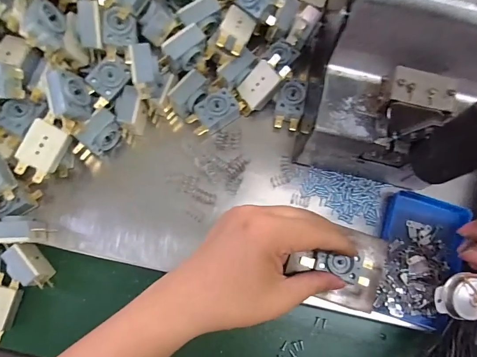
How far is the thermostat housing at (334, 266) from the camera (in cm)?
27.1
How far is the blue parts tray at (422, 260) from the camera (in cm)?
29.7
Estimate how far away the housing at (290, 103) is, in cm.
31.5
